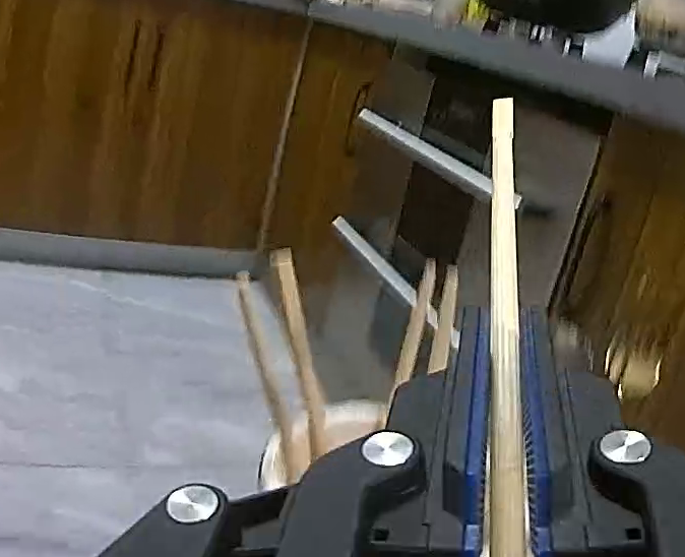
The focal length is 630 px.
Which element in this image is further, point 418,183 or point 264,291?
point 264,291

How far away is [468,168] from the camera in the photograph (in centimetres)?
82.0

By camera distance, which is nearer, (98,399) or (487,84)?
(487,84)

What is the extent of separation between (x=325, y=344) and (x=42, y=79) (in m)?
0.903

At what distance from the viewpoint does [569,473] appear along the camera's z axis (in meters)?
0.079

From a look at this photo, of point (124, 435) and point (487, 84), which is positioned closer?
point (487, 84)

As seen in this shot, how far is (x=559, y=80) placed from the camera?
0.668 m

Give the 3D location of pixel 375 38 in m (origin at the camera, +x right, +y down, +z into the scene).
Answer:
(0.054, -0.469, 1.168)

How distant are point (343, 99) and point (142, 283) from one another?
0.736 metres

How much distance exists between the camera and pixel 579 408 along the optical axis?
91 millimetres

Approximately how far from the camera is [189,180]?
157.9 cm

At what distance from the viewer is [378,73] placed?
3.774 ft

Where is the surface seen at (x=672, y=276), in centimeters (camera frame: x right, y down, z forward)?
(32.1, 0.6, 55.6)

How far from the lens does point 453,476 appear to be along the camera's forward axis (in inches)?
3.29

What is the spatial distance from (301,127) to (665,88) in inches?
42.98

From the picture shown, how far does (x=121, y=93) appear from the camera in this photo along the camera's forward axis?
4.632ft

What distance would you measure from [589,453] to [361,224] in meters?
1.110
